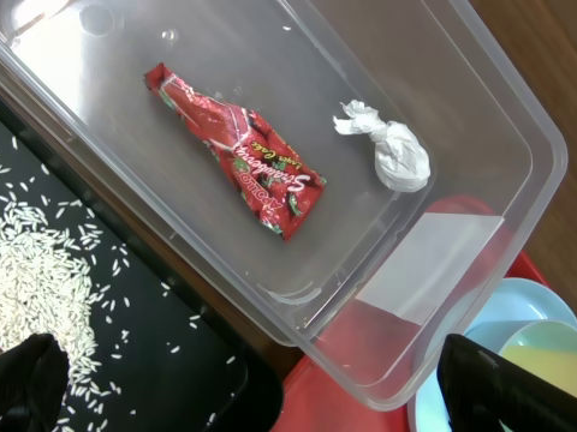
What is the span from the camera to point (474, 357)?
3.33 inches

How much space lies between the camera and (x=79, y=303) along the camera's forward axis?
0.724ft

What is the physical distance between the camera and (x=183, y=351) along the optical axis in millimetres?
243

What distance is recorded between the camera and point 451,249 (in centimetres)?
23.8

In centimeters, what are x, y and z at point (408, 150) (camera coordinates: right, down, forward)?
(8.1, -4.5, 27.5)

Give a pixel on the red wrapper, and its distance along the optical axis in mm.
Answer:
[233, 151], 250 mm

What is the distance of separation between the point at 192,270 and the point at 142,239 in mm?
38

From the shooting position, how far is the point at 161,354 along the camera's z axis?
9.38 inches

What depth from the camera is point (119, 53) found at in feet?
0.775

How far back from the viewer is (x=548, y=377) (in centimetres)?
27.5

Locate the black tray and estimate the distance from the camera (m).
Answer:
(168, 324), 0.241 m

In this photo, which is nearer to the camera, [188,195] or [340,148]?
[188,195]

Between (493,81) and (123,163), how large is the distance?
0.715 ft

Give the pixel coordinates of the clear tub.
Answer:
[541, 132]

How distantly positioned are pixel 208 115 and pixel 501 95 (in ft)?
0.555

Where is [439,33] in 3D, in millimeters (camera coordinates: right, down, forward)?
(84, -102, 225)

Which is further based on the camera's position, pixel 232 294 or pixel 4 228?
pixel 232 294

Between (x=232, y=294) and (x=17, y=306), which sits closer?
(x=17, y=306)

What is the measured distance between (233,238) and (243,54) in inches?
4.98

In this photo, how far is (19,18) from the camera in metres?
0.216
